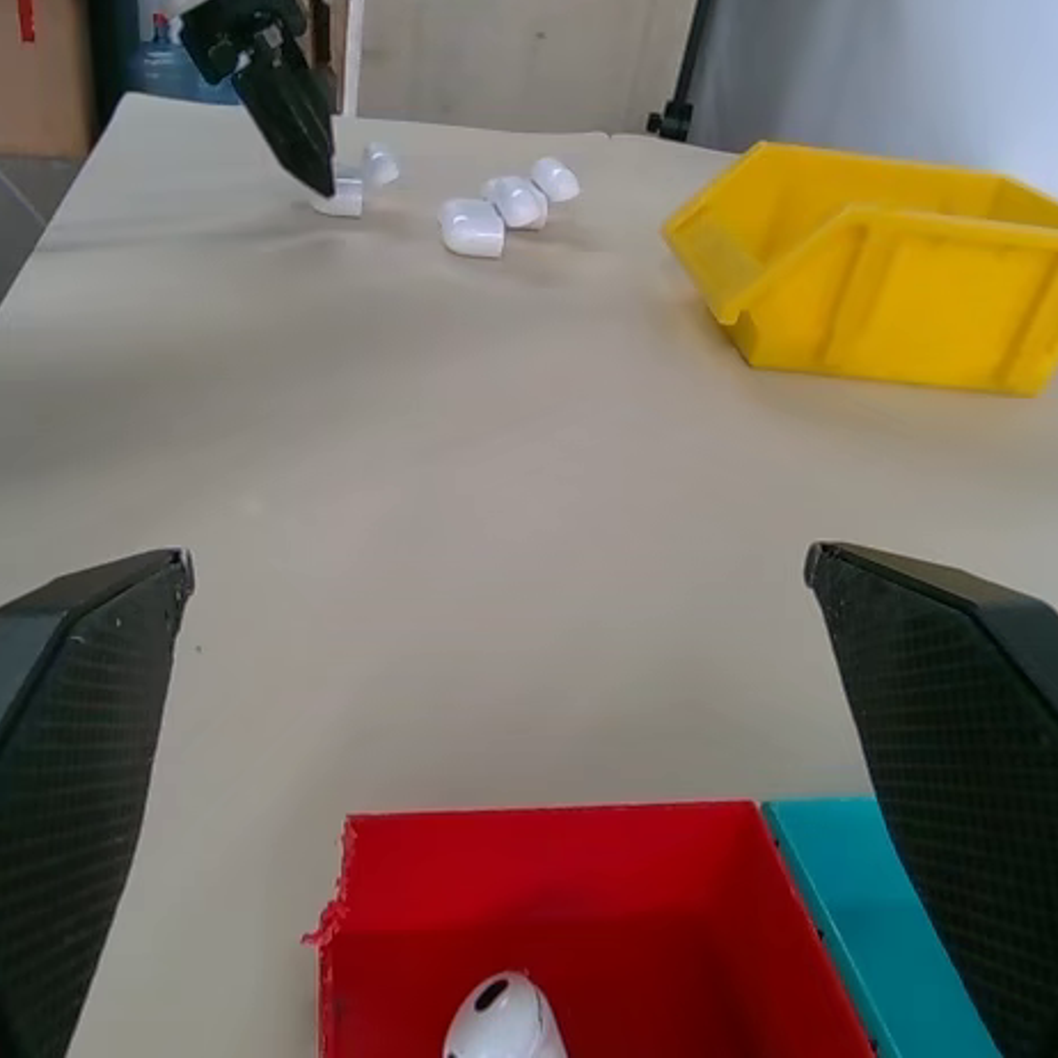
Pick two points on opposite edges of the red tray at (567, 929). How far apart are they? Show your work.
Physical size: about 8.6 cm
Endpoints: (314, 929), (816, 929)
Size in the image = 816 - 314 = 502 px
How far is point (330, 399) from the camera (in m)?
0.348
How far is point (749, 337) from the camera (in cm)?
42.3
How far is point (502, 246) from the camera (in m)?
0.498
